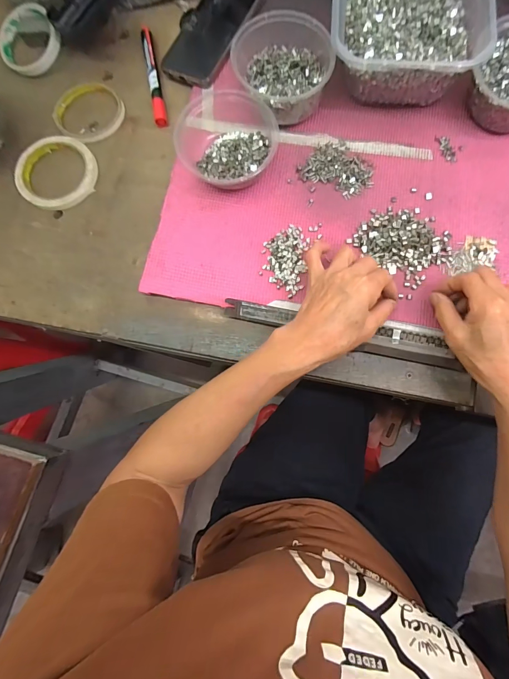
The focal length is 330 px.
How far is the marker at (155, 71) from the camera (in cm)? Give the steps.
Edges: (145, 26), (162, 128)
Real size across the view ≈ 13.6 cm
Size in the image = √((162 − 145)² + (128 − 26)²) = 103 px
Distance = focal length × real size ÷ size in the image = 330 × 13.6 ÷ 103 = 43.6 cm
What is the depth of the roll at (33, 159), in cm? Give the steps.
Edges: (13, 173), (98, 173)
Real size across the view ≈ 10.8 cm
Size in the image = 98 − 13 = 85 px
Distance = focal length × real size ÷ size in the image = 330 × 10.8 ÷ 85 = 41.9 cm
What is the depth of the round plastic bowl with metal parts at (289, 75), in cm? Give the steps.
Edges: (282, 9), (282, 126)
Real size across the view ≈ 14.2 cm
Size in the image = 126 − 9 = 117 px
Distance = focal length × real size ÷ size in the image = 330 × 14.2 ÷ 117 = 40.1 cm
